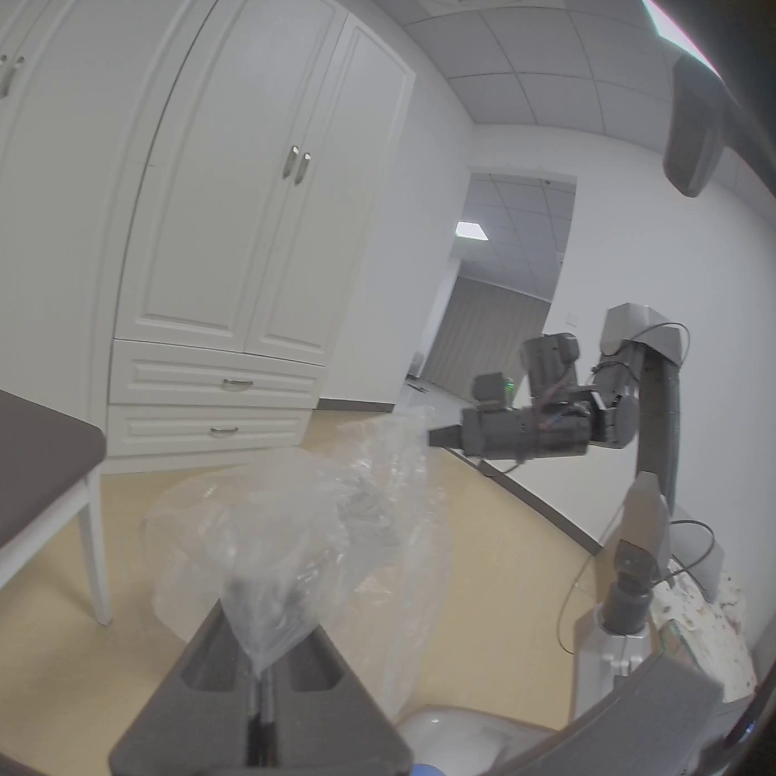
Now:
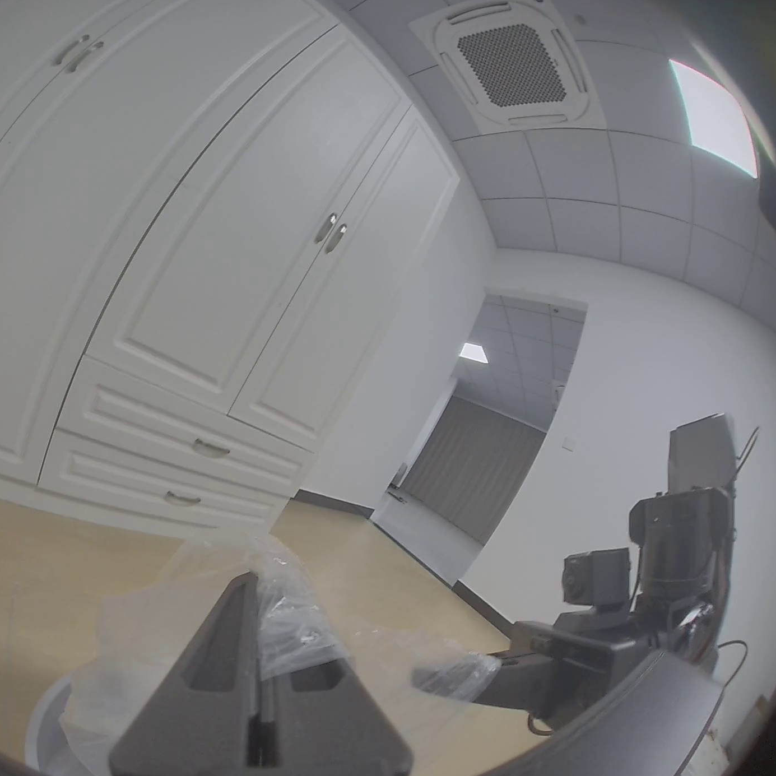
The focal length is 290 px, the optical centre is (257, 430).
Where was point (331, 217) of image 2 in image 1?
[293, 149]
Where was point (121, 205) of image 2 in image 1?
[102, 204]
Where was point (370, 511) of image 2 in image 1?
[391, 407]
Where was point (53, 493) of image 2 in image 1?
[119, 457]
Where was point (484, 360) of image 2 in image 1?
[483, 237]
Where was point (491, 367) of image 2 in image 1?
[491, 243]
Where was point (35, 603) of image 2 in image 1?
[137, 543]
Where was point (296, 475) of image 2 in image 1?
[313, 389]
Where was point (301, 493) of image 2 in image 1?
[322, 402]
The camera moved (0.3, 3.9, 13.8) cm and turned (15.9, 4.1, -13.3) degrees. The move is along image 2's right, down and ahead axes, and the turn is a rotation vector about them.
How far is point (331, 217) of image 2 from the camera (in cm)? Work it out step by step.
In image 1: (293, 149)
Lens distortion: too large to triangulate
Depth: about 69.2 cm
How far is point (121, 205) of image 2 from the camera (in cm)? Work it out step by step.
In image 1: (102, 204)
Lens distortion: too large to triangulate
Depth: about 47.7 cm
